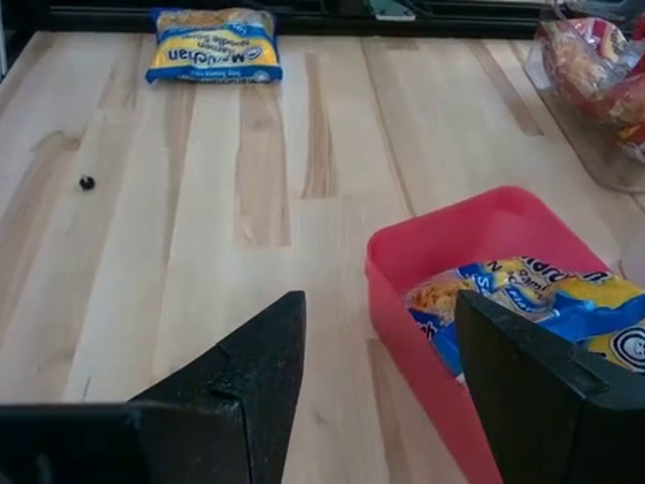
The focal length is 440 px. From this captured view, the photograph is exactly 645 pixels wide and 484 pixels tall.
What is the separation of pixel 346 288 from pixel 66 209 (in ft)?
0.728

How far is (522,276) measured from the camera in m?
0.267

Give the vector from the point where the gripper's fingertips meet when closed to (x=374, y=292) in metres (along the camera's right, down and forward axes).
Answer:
(0.013, 0.012, 0.153)

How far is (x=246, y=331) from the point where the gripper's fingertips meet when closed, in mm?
40

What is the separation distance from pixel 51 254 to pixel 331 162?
22.5cm

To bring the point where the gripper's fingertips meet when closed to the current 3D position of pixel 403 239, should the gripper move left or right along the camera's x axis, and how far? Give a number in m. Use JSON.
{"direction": "right", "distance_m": 0.033}

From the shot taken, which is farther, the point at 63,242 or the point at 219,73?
the point at 219,73

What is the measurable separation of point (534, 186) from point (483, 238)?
0.121m

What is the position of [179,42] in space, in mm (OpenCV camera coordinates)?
(-146, -205, 456)

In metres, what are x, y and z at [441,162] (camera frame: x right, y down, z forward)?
(0.110, -0.073, 0.396)

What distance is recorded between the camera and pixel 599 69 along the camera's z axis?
16.20 inches

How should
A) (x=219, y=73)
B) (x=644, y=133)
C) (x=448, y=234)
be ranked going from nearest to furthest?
1. (x=448, y=234)
2. (x=644, y=133)
3. (x=219, y=73)

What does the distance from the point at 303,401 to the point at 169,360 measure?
0.277 ft

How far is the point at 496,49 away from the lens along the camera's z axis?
540mm

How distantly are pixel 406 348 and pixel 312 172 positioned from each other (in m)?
0.190

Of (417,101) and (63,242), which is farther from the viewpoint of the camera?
(417,101)

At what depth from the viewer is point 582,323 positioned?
19.3 cm

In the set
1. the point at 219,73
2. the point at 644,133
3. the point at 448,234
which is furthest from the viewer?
the point at 219,73

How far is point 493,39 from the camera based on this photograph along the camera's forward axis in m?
0.556

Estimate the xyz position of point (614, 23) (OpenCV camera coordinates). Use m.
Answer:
(0.318, -0.238, 0.451)

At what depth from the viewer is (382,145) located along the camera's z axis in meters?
0.407

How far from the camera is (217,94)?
0.448 meters

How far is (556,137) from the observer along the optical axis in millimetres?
428

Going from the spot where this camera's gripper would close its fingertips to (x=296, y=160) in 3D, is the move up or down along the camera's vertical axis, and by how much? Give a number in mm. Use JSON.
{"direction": "up", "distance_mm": 90}

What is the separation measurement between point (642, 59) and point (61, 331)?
49.5 centimetres

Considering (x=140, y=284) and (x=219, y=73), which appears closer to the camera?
(x=140, y=284)

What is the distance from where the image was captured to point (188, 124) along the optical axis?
1.362 ft
